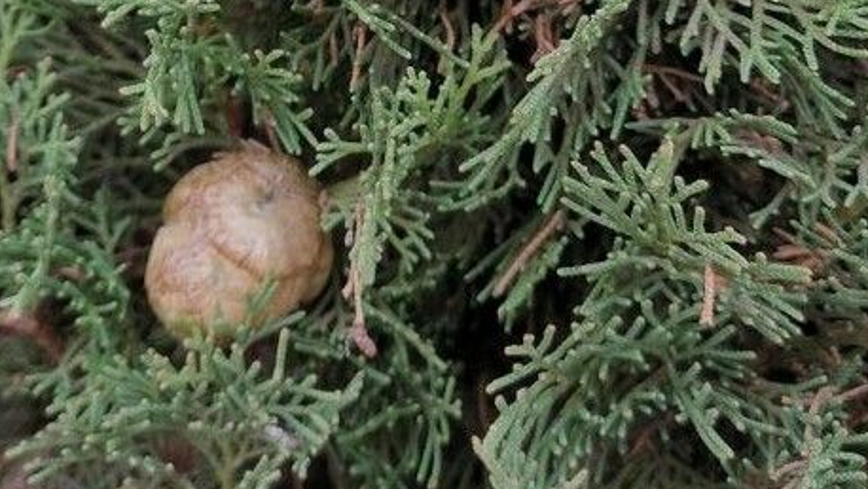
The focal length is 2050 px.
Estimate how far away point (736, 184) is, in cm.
28.9
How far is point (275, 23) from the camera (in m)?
0.297
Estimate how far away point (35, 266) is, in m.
0.287
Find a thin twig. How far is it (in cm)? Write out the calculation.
Pixel: (527, 253)
Opposite edges: (493, 294), (561, 213)
Apparent span = √((561 - 493)² + (294 - 213)²) = 106 px
Real span ≈ 1.5 cm
Depth = focal length × real span / apparent span = 2050 × 1.5 / 106 = 29.0 cm
